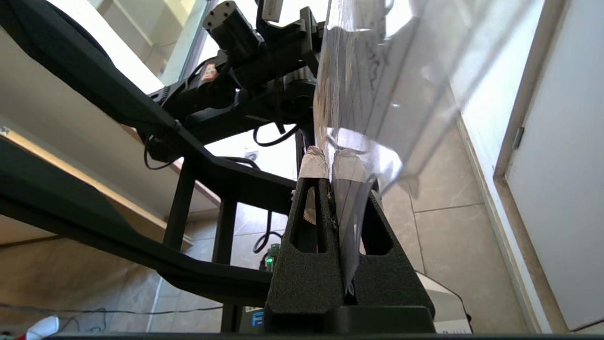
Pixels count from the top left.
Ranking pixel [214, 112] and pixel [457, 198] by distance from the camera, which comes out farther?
Pixel [457, 198].
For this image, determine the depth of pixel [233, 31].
374 mm.
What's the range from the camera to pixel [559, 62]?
637 mm.
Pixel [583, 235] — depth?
687 mm.
